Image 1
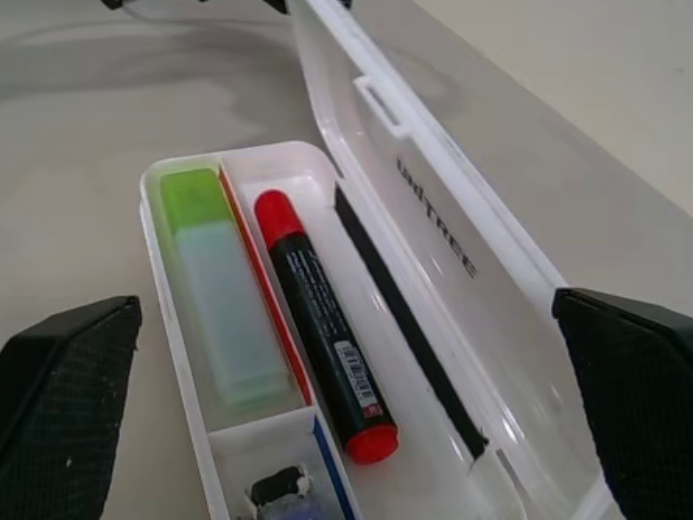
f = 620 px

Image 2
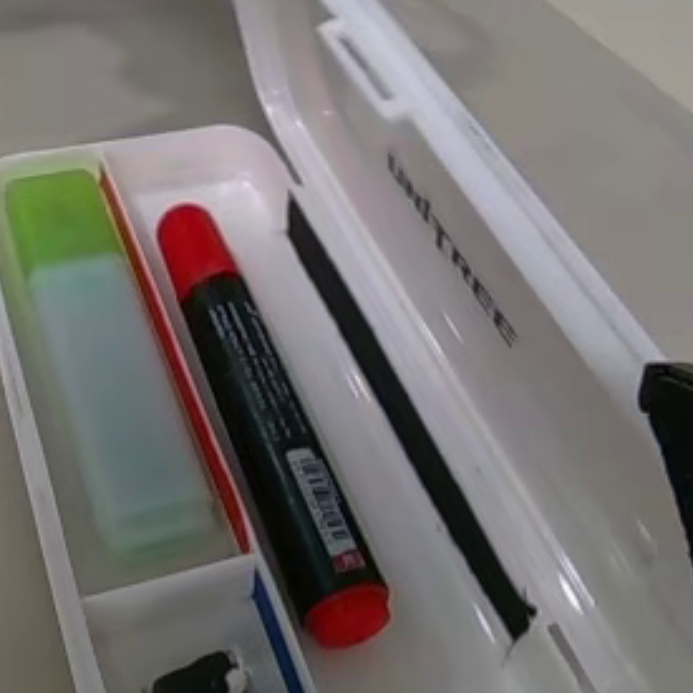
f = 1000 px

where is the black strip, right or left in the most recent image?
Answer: right
